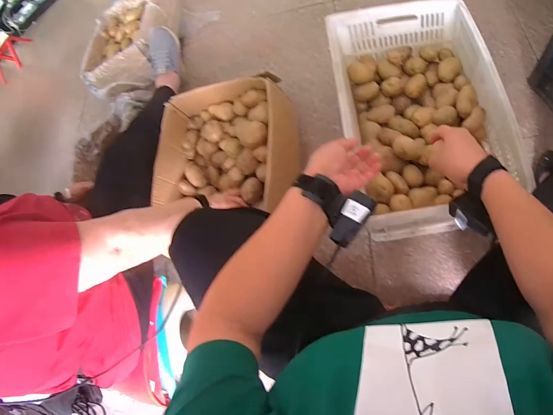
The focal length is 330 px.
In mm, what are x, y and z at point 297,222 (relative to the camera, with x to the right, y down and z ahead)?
(25, 18, 386)

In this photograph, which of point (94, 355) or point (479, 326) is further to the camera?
point (94, 355)

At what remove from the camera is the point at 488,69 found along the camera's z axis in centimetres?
49.2

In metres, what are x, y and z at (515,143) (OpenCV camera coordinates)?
(0.406, -0.116, 0.455)

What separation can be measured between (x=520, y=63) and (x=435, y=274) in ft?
2.191

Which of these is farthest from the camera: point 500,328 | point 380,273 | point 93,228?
point 380,273

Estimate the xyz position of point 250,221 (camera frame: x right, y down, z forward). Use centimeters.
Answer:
(-3.8, 2.0, 49.1)

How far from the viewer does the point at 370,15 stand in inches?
24.24

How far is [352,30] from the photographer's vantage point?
65.7 cm

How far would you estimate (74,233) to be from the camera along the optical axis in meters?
0.422

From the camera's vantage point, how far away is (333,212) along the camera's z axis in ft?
1.323

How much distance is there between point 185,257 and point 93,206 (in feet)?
1.397

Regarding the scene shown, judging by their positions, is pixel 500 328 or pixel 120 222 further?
pixel 120 222

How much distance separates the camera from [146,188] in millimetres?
774

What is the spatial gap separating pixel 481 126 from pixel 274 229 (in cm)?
50.2

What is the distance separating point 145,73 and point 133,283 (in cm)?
85.4

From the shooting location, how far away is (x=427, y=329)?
0.277 metres

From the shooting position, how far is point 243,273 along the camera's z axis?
14.12 inches

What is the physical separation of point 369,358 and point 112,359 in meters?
0.483

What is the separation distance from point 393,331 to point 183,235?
31.8cm

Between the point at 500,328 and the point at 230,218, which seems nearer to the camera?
the point at 500,328

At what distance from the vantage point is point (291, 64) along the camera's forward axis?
0.968 meters

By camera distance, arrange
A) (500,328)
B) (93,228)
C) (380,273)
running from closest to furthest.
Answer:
1. (500,328)
2. (93,228)
3. (380,273)
